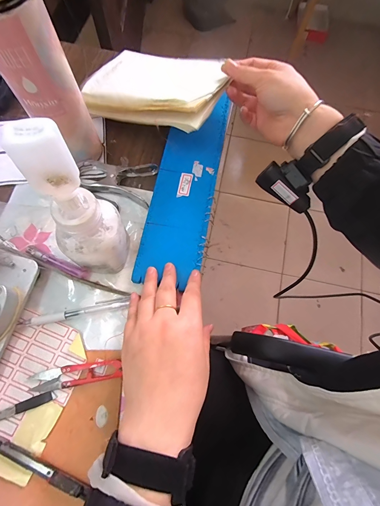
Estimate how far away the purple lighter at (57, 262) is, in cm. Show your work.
Edges: (25, 249), (88, 276)
True size: about 8.4 cm
Apparent size = sqrt((88 - 25)^2 + (276 - 249)^2) = 69 px
Focal length: about 270 px
Distance = focal length * true size / apparent size = 270 * 8.4 / 69 = 32.9 cm
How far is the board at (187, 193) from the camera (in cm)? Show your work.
Edges: (225, 94), (177, 285)
True size: about 26.9 cm
Apparent size = sqrt((225 - 177)^2 + (285 - 94)^2) = 197 px
Distance = focal length * true size / apparent size = 270 * 26.9 / 197 = 36.9 cm
